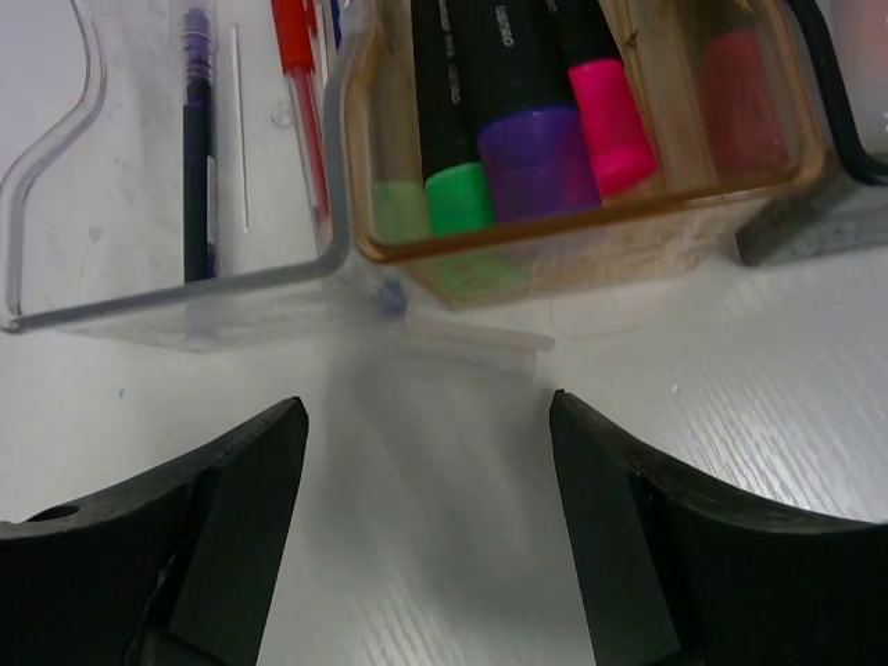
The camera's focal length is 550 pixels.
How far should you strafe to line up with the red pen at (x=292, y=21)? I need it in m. left: 0.044
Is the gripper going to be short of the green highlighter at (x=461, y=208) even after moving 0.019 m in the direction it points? yes
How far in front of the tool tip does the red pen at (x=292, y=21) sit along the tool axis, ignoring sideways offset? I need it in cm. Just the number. 11.1
